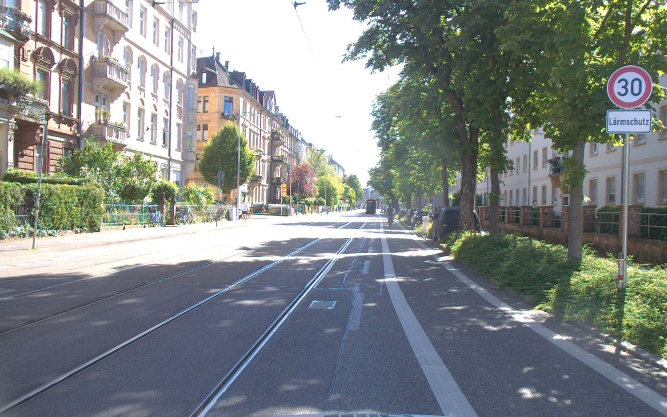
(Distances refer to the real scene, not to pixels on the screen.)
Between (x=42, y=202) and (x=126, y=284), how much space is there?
1269 centimetres

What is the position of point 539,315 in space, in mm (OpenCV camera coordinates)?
(2911, 1519, 8148)

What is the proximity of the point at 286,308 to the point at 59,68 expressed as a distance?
29.5 metres

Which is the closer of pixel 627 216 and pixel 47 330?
pixel 47 330

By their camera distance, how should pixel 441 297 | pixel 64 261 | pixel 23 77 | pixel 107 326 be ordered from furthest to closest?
pixel 23 77, pixel 64 261, pixel 441 297, pixel 107 326

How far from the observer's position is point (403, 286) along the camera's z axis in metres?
10.6

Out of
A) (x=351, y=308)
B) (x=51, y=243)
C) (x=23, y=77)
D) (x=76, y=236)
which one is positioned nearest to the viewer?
(x=351, y=308)

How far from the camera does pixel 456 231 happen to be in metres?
21.2

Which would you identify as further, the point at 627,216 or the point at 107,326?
the point at 627,216

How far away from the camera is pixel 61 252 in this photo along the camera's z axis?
1616cm

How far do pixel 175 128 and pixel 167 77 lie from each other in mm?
4244

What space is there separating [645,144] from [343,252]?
19955 mm

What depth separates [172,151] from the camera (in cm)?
4916

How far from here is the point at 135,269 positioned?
12.2m

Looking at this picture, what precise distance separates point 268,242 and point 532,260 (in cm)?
1152

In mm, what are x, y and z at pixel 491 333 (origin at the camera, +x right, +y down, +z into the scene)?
(1851, 1480, 6797)

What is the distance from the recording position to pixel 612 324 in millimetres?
7044

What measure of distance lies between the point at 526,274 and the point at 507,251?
8.23ft

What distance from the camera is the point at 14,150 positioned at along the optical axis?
2513cm

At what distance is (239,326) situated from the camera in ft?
22.7

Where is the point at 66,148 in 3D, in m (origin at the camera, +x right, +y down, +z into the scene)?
(-16.47, -3.24, 33.86)

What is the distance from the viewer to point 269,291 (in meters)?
9.61

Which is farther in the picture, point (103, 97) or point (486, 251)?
point (103, 97)
